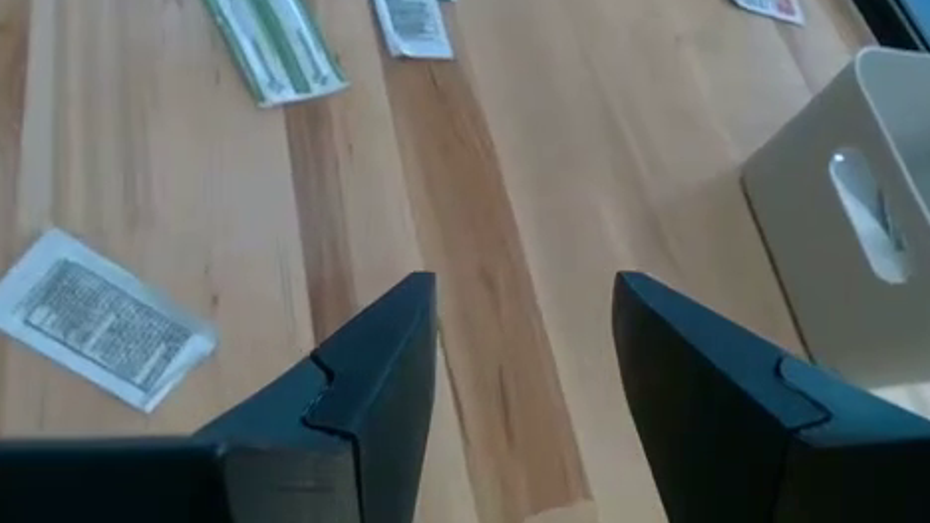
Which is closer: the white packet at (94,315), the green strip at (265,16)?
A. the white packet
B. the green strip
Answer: A
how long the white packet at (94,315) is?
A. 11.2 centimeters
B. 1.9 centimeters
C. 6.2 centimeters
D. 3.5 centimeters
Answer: C
